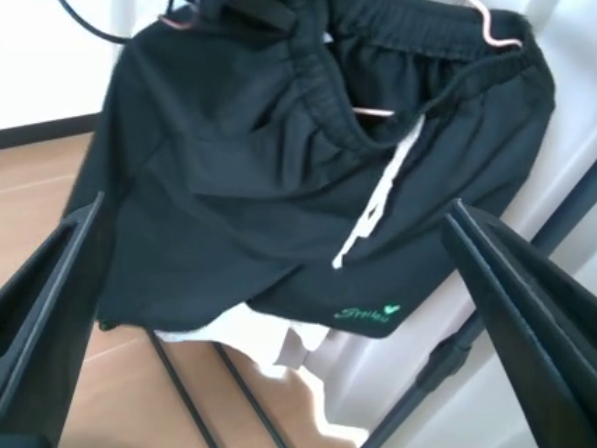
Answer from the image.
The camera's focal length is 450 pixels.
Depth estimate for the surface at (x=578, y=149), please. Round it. About 0.64 m.
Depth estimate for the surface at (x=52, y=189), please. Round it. About 1.67 m.
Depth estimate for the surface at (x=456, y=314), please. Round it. About 0.89 m.
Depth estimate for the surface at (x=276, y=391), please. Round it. About 1.32 m.
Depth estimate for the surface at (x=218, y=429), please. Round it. About 1.19 m.
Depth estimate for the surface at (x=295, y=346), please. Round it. About 1.13 m.
